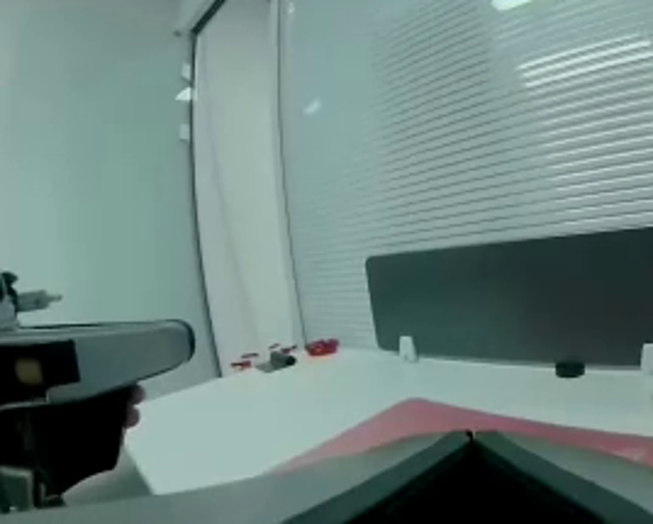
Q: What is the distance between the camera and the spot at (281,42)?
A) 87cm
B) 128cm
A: B
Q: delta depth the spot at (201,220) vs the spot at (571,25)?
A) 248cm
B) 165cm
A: B
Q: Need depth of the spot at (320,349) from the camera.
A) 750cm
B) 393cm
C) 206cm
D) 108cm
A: D
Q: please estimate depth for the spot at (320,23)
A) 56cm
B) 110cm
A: B
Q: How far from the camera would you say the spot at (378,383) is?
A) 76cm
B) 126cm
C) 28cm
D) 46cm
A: A
